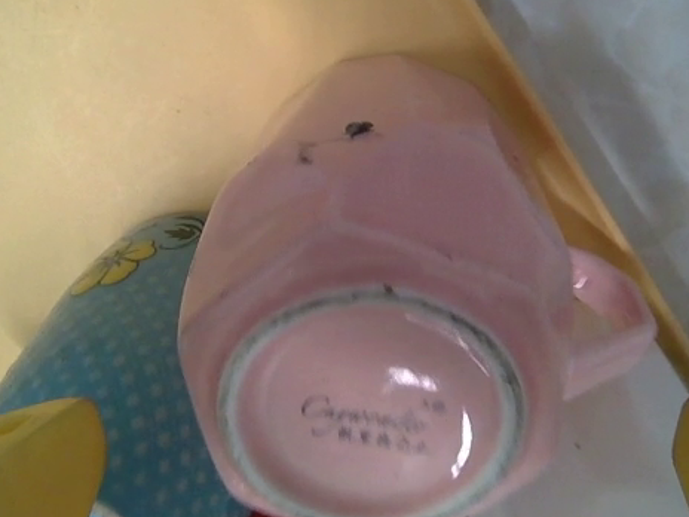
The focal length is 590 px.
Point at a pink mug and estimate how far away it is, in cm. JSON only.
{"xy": [394, 320], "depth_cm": 8.3}
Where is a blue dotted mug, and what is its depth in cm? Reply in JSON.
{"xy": [104, 348], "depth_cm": 13.4}
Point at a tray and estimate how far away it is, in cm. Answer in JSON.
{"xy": [123, 3], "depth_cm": 17.3}
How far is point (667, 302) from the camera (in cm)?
21.0
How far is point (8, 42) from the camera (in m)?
0.18
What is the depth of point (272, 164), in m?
0.10
